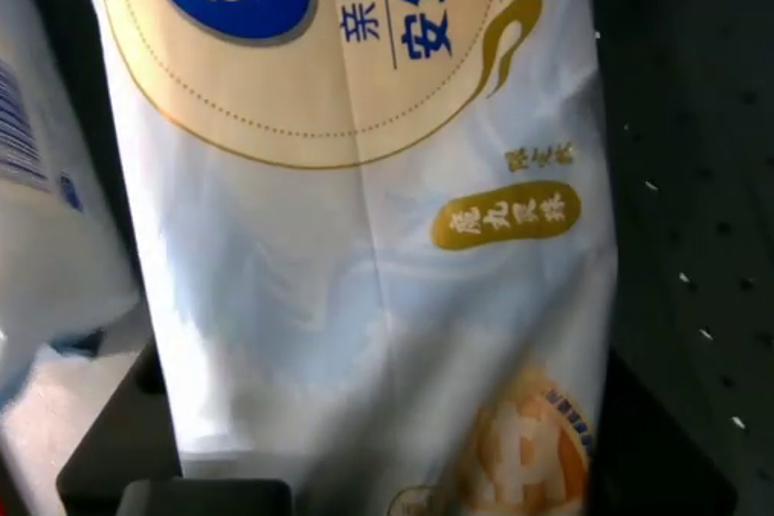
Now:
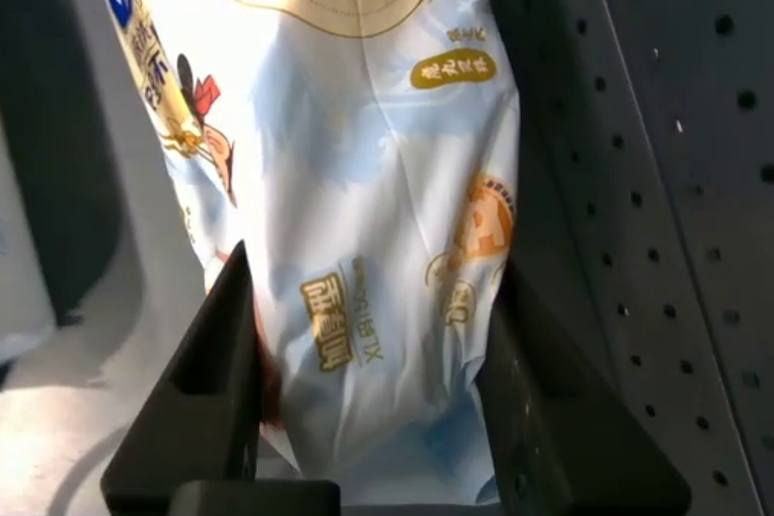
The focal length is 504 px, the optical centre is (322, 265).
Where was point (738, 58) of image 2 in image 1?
out of view
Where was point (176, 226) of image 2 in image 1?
hidden
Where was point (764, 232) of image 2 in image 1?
out of view
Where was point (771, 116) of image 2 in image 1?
out of view
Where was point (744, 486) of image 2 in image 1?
out of view
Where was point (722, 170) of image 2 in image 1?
out of view
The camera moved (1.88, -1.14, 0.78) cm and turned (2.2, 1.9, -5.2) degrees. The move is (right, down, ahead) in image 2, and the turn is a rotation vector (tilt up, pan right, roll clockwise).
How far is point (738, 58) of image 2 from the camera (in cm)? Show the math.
Same point in image 1: out of view, so can't triangulate
Depth by eye ≈ 16.3 cm
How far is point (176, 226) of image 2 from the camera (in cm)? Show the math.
Same point in image 1: hidden, so can't triangulate
Depth by eye ≈ 19.2 cm
